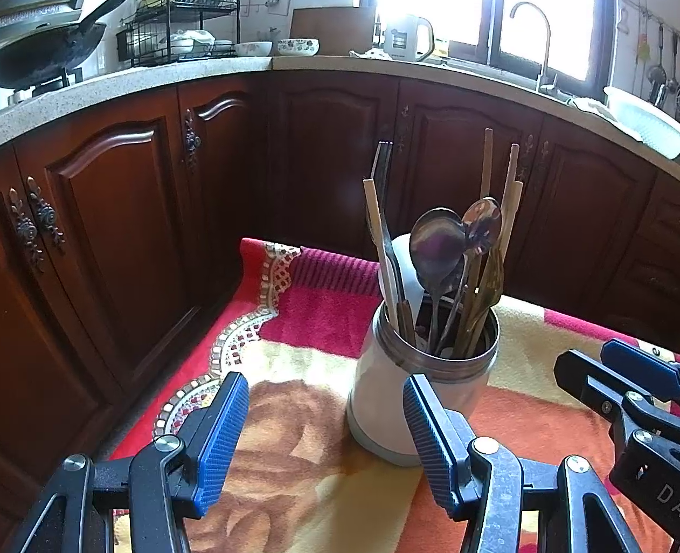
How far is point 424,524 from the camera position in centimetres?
19.8

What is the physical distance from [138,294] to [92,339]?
159 mm

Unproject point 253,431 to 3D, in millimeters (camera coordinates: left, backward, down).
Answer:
(75, -260, 135)

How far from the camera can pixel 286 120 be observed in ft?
3.182

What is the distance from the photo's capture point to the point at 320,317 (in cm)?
36.0

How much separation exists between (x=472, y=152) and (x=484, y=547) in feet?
3.159

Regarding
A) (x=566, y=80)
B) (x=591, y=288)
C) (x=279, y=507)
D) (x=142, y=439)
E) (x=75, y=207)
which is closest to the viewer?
(x=279, y=507)

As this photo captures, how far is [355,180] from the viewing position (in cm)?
102.3

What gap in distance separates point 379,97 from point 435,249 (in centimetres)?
81.2

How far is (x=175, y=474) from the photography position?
6.6 cm

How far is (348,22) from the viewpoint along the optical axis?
1143 millimetres

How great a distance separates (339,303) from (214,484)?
0.968 feet

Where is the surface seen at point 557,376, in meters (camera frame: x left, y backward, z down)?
(-0.101, -0.125, 0.044)

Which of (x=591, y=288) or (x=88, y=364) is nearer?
(x=88, y=364)

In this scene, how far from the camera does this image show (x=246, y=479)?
22.2cm

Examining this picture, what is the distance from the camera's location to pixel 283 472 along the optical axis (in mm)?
230

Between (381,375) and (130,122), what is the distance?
0.655 meters

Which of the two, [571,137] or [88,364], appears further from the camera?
[571,137]

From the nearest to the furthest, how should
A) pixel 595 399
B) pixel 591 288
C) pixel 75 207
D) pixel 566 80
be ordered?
pixel 595 399 < pixel 75 207 < pixel 591 288 < pixel 566 80

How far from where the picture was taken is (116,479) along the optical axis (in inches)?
2.34

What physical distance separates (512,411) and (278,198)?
40.65 inches

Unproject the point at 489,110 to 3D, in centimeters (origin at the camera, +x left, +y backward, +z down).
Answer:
(-40.7, -75.9, -45.5)

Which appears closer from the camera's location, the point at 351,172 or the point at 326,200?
the point at 351,172
